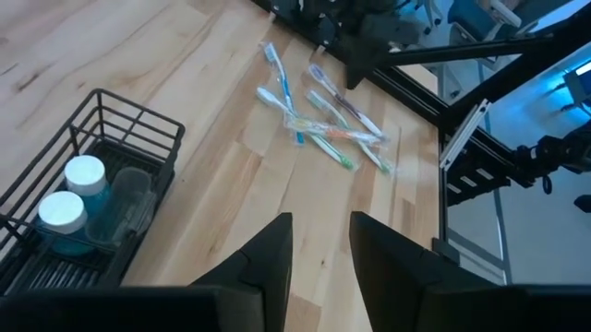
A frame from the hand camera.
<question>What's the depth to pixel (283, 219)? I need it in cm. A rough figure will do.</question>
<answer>10cm.</answer>
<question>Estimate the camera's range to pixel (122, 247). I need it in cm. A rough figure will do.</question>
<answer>21cm.</answer>
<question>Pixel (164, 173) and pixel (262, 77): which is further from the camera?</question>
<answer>Pixel (262, 77).</answer>
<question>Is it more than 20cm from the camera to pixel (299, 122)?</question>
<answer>Yes.</answer>
